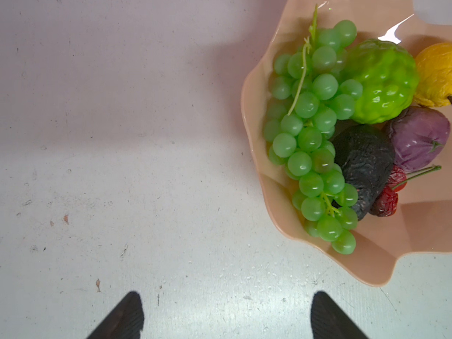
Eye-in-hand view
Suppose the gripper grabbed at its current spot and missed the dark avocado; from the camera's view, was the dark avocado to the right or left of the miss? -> Right.
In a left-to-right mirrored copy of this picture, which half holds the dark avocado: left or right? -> Left.
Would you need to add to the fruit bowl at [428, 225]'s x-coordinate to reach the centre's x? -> No.
